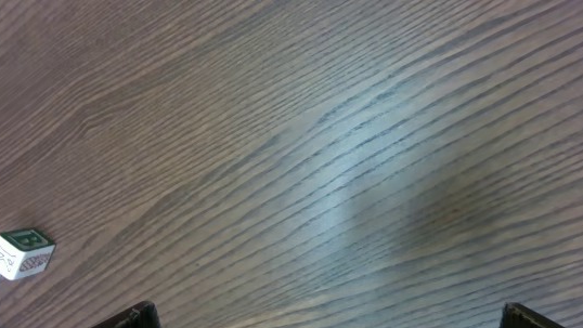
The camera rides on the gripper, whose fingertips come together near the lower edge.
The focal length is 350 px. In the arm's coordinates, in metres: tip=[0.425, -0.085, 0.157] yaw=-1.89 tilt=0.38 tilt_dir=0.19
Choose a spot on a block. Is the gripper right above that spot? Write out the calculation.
Block: pixel (23, 248)
Where the gripper would land: (371, 219)
Error right in the image ≈ -0.290 m
Error up in the image ≈ -0.033 m
Image right, in the arm's axes = (cos(yaw), sin(yaw)) = (cos(-1.89), sin(-1.89)) = (-0.314, -0.949)
Image up, in the arm's axes = (-sin(yaw), cos(yaw)) = (0.949, -0.314)
Move = error right × image right + error up × image up = -0.290 × (-0.314, -0.949) + (-0.033) × (0.949, -0.314) = (0.060, 0.286) m
Target = tip + move = (0.425, -0.085) + (0.060, 0.286) = (0.485, 0.201) m
Distance to move = √(0.060² + 0.286²) = 0.292 m
Lined up (within 0.02 m)? 0.292 ≥ 0.02, so no
